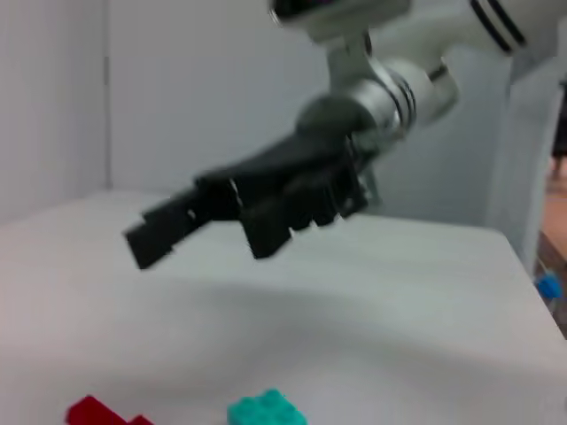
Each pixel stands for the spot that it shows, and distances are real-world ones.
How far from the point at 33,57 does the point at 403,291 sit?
520mm

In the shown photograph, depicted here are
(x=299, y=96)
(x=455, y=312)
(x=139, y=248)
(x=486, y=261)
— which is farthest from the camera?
(x=299, y=96)

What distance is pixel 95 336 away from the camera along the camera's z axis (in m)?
0.388

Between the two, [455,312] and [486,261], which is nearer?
[455,312]

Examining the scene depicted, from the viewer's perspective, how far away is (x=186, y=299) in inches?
17.99

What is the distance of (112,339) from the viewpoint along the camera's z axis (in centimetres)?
38.5

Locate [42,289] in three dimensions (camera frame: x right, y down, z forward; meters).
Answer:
(-0.201, 0.063, 0.466)

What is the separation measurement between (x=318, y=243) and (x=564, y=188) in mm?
4324

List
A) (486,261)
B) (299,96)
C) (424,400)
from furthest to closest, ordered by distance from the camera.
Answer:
(299,96), (486,261), (424,400)

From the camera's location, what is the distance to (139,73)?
0.817 meters

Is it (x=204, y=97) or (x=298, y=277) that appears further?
(x=204, y=97)

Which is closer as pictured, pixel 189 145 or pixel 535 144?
pixel 189 145

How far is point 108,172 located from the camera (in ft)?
2.819

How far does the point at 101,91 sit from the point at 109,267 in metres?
0.391

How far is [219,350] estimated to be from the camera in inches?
14.81

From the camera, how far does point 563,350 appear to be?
400 mm

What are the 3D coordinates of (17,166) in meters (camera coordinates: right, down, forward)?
(-0.317, -0.060, 0.663)

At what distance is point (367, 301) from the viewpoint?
47.2 centimetres

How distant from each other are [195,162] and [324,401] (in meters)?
0.569

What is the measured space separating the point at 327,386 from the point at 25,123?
1.709ft

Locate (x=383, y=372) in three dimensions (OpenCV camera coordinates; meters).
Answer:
(0.069, 0.103, 0.358)

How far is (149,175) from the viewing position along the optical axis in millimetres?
852

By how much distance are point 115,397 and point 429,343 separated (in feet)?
0.728
